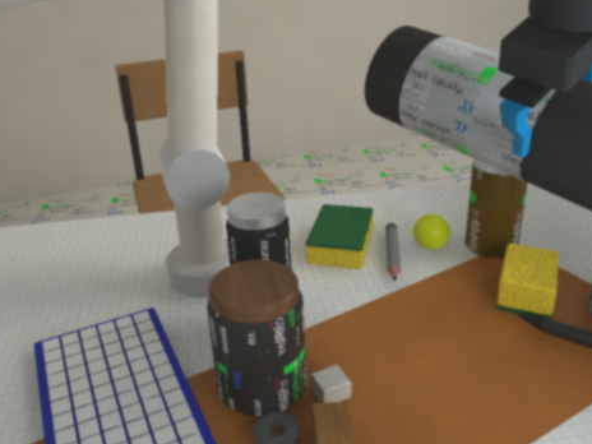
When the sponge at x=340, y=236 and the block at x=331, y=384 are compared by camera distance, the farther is the sponge.
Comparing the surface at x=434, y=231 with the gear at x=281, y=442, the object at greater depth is the surface at x=434, y=231.
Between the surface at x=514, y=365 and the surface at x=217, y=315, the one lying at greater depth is the surface at x=514, y=365.
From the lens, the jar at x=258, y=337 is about 472 millimeters away.
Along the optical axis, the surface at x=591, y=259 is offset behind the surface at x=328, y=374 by 192 millimeters.
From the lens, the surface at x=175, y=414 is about 504 millimeters away.
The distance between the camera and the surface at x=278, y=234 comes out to 549 millimeters.
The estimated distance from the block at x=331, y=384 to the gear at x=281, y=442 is 71 millimeters.
